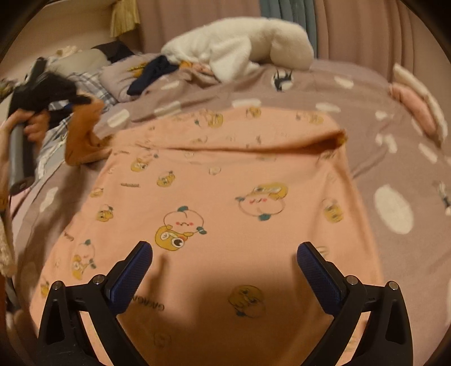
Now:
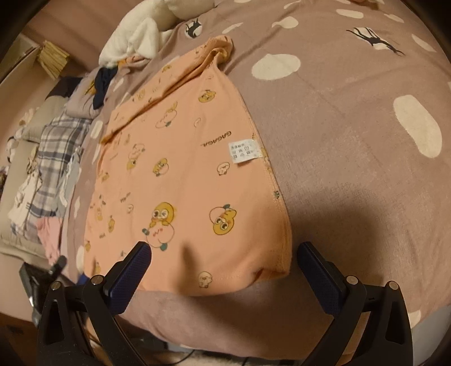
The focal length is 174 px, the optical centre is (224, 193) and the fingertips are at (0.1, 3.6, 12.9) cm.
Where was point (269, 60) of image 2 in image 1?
[390, 195]
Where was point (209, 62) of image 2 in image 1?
[328, 147]
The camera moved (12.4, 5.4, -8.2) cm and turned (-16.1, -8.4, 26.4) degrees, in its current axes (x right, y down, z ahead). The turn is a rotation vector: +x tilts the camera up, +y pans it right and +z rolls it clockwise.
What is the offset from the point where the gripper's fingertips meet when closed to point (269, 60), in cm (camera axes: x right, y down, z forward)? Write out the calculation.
In image 1: (390, 195)
Lens distortion: too large to triangulate
Depth ~ 17.0 cm
Right of the camera ~ 5.8 cm
Down from the camera ~ -17.2 cm
From the fingertips = (right, down, depth) - fingertips = (5.8, -17.2, 17.0) - (0.1, 3.6, 12.9) = (5.7, -20.8, 4.1) cm
Between the fingers? no
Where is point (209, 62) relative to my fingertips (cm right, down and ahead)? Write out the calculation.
In image 1: (328, 147)
Lens distortion: too large to triangulate
Depth ~ 20.7 cm
Right of the camera ~ -2.4 cm
Down from the camera ~ -19.8 cm
From the fingertips = (right, down, depth) - fingertips = (-2.4, -19.8, 20.7) - (0.1, 3.6, 12.9) = (-2.5, -23.4, 7.8) cm
Between the fingers? no
